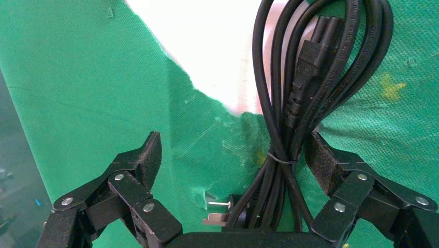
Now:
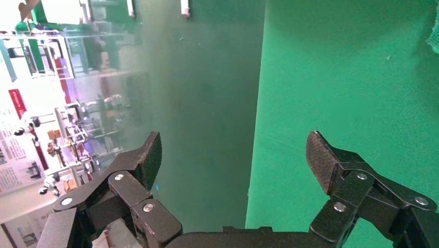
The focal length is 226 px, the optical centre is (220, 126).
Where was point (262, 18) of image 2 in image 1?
out of view
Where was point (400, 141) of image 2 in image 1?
[92, 63]
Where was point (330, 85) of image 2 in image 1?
[22, 10]
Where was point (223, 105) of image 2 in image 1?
out of view
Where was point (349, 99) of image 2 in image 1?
[43, 25]
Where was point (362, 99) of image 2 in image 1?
[51, 22]
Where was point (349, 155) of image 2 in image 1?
on the gripper
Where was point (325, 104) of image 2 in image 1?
[30, 35]
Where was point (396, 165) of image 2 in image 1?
[101, 90]
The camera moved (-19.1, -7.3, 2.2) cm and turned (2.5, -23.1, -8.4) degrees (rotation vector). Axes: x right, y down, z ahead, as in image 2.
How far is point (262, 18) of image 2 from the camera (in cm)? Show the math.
In image 1: out of view, so can't triangulate
Estimated depth ≈ 29.0 cm
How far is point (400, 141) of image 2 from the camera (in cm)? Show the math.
In image 1: (92, 63)
Lens distortion: small
Corrected for the turn = (92, 63) rotated by (-2.5, 23.1, 8.4) degrees = (203, 71)
Parallax in x = 203 - 400 = -197 px
Pixels from centre = 203 - 220 = -17 px
Depth = (focal length * move right - pixels from centre * move ahead) / parallax = (226 * (-19.1) - (-17) * 2.2) / (-197) = (-4316.6 - (-37.4)) / (-197) = -4279.2 / (-197) = 21.7 cm
